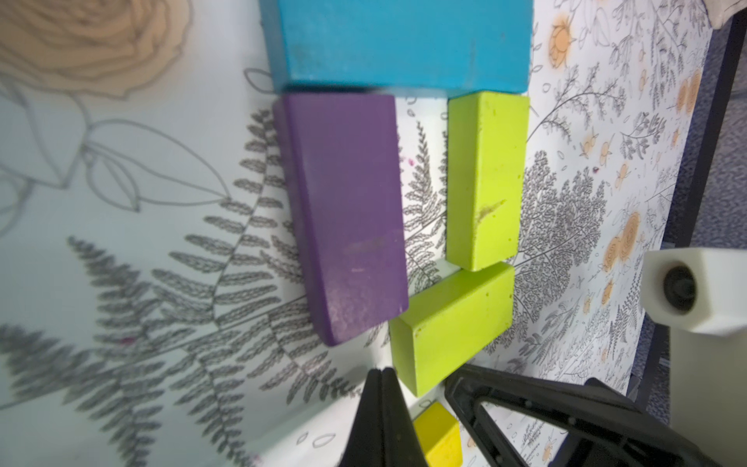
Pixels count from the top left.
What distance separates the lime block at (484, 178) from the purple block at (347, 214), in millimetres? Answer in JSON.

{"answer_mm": 55}

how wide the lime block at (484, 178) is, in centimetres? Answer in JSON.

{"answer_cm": 3.1}

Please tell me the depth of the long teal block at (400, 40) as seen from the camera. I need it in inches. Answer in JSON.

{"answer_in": 2.6}

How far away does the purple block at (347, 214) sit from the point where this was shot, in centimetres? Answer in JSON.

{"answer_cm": 6.6}

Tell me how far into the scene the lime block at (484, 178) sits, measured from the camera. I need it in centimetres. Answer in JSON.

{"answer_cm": 9.3}

